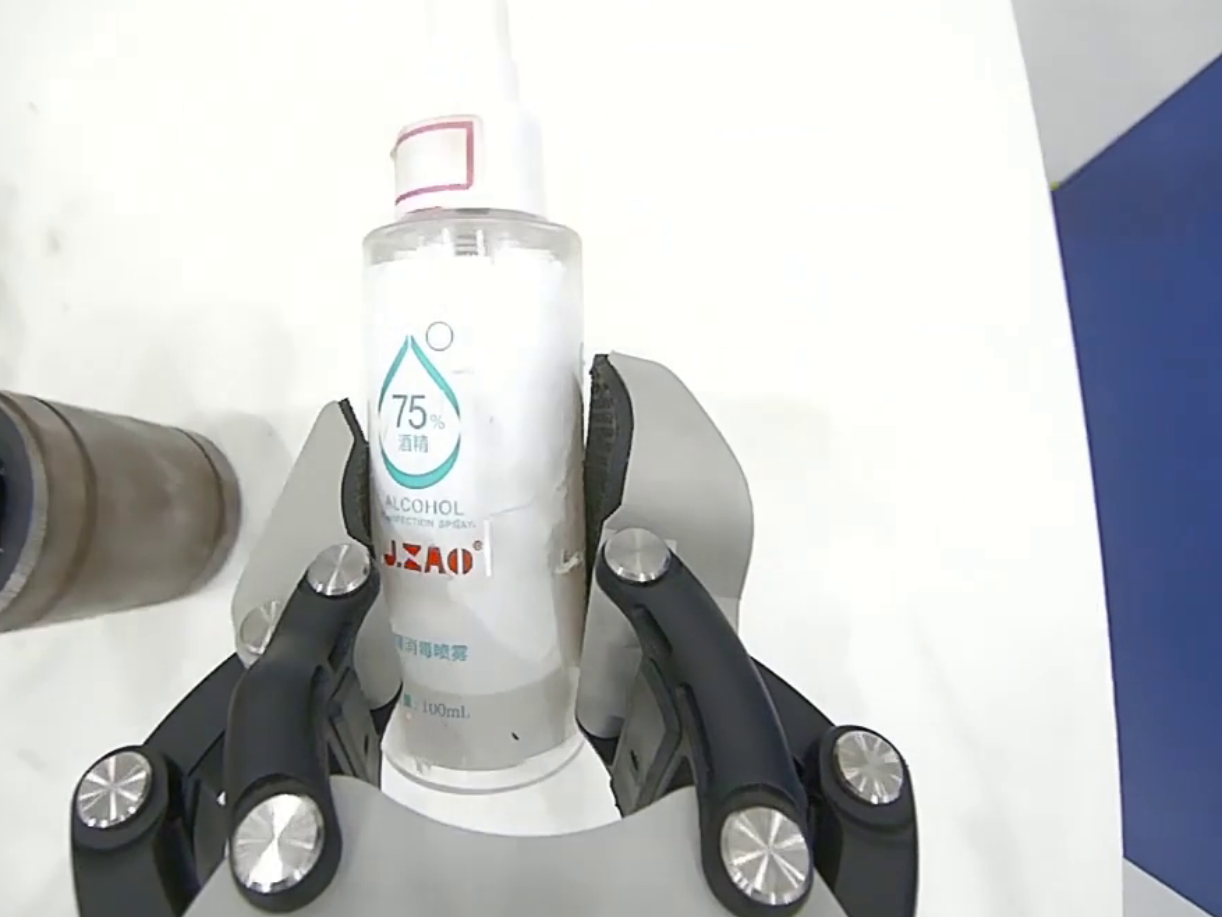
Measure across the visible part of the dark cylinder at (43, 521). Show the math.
True size ≈ 4.9 cm
Edges: (22, 395), (61, 619)
Size in the image = sqrt((61 - 22)^2 + (619 - 395)^2) = 227 px
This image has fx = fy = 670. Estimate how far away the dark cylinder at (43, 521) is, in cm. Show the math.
Depth = focal length * true size / size in the image = 670 * 4.9 / 227 = 14.5 cm
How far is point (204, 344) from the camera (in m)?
0.206
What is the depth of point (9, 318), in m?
0.217
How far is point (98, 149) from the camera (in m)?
0.224
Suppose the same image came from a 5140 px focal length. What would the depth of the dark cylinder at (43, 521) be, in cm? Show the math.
Depth = focal length * true size / size in the image = 5140 * 4.9 / 227 = 111.0 cm
